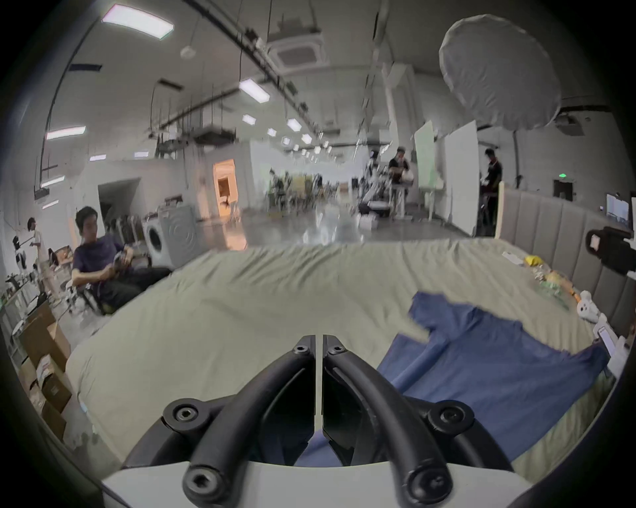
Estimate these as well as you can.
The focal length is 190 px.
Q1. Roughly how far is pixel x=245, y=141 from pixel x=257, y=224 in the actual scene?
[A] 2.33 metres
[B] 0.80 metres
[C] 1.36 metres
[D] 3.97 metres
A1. D

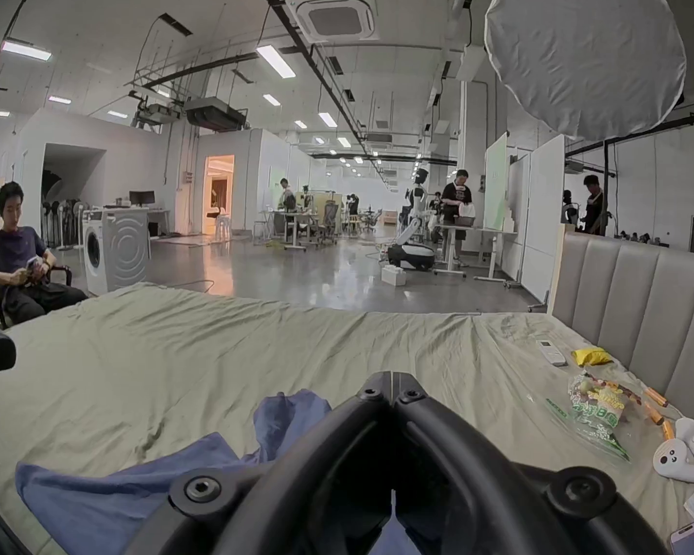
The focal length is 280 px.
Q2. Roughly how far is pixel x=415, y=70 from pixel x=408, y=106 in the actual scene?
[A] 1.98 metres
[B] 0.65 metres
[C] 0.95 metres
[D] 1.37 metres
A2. D

